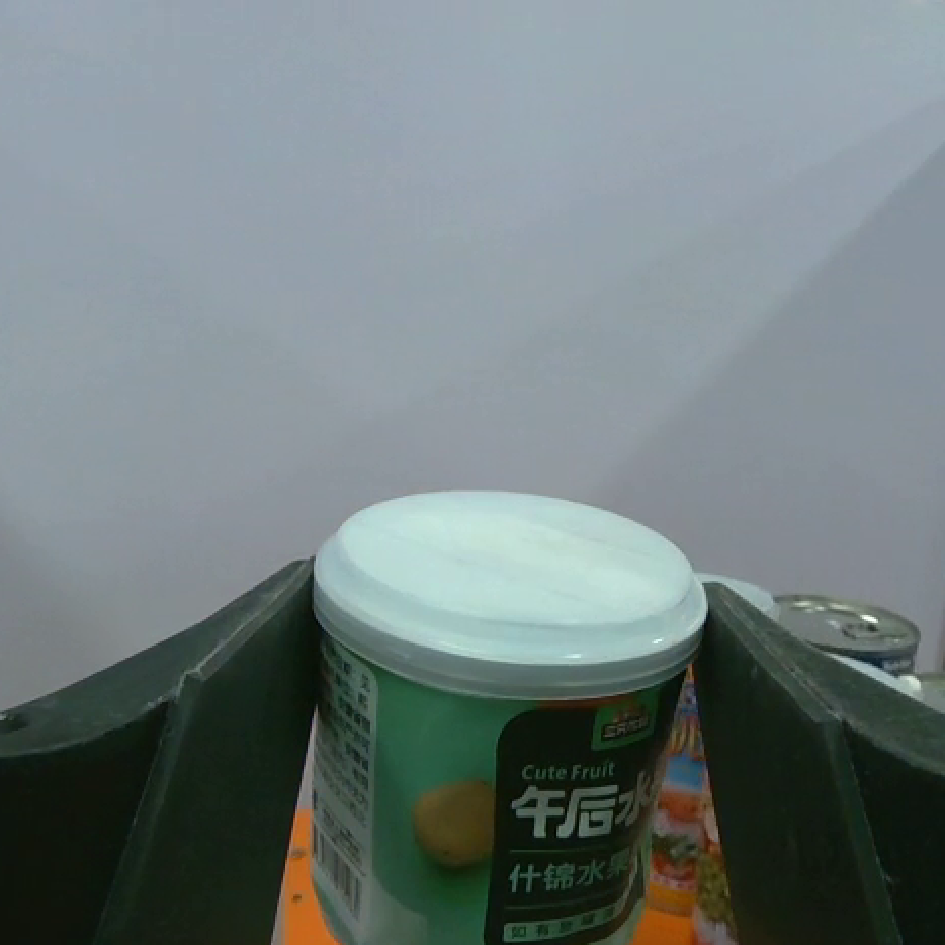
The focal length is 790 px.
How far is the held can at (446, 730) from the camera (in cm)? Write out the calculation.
Physical span ≈ 5.7 cm
Edges: (316, 729), (668, 733)
Span in the image = sqrt((668 - 316)^2 + (733 - 729)^2) = 352 px
Depth = focal length * physical span / span in the image = 790 * 5.7 / 352 = 12.8 cm
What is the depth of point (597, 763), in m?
0.116
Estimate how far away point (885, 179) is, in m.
0.754
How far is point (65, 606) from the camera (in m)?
0.606
